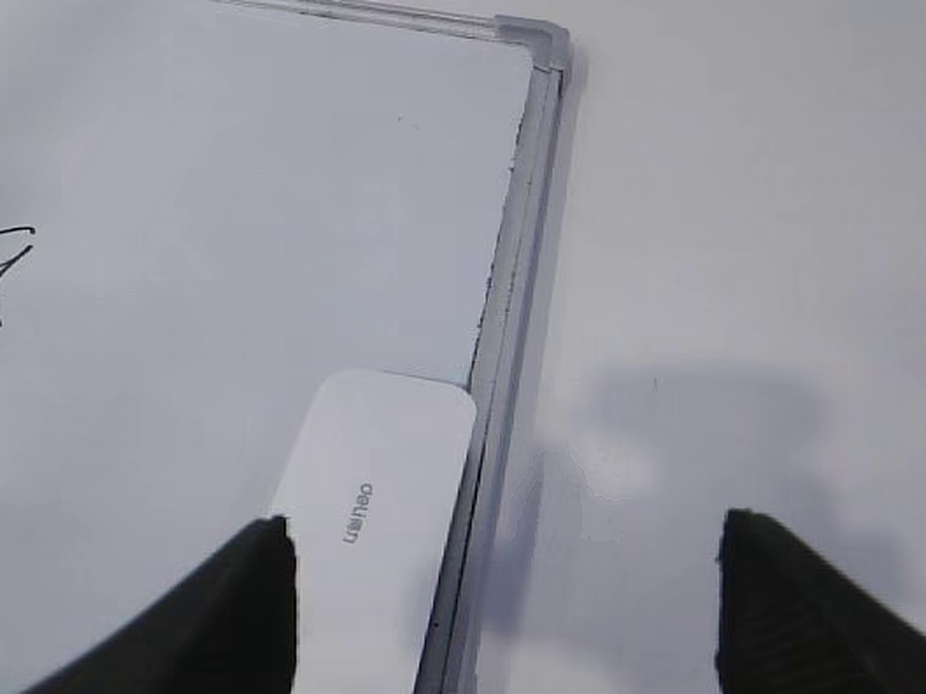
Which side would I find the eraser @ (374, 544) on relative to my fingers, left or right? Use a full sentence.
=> With the gripper as reference, the eraser @ (374, 544) sits to the left.
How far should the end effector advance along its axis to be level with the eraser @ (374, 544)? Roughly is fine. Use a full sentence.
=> Measured along the approach axis, the fingertips are short of the eraser @ (374, 544) by 0.14 meters.
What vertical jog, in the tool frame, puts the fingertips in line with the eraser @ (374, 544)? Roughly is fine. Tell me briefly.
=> Shift 0.09 meters down.
